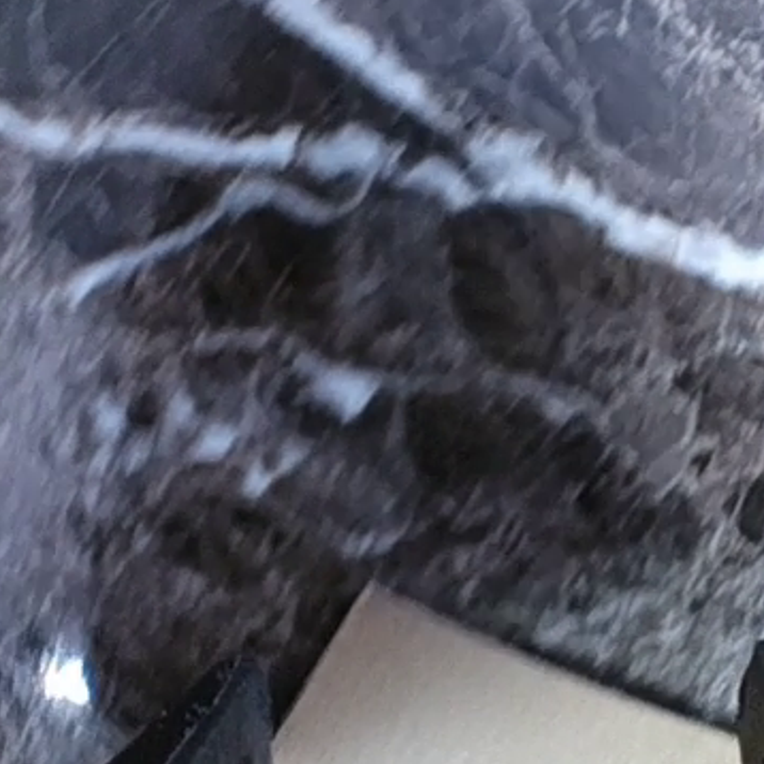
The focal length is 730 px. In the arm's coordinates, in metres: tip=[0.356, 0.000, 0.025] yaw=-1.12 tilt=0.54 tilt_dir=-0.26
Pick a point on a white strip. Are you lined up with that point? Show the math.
White strip: at (293, 3)
Where the gripper would land: (473, 651)
Error right in the image ≈ -0.025 m
Error up in the image ≈ 0.099 m
Image right, in the arm's axes = (cos(yaw), sin(yaw)) = (cos(-1.12), sin(-1.12)) = (0.436, -0.900)
Image up, in the arm's axes = (-sin(yaw), cos(yaw)) = (0.900, 0.436)
Move = error right × image right + error up × image up = -0.025 × (0.436, -0.900) + 0.099 × (0.900, 0.436) = (0.078, 0.066) m
New position = tip + move = (0.356, 0.000) + (0.078, 0.066) = (0.434, 0.066) m
Distance to move = √(0.078² + 0.066²) = 0.102 m
Lined up (within 0.02 m)? 0.102 ≥ 0.02, so no
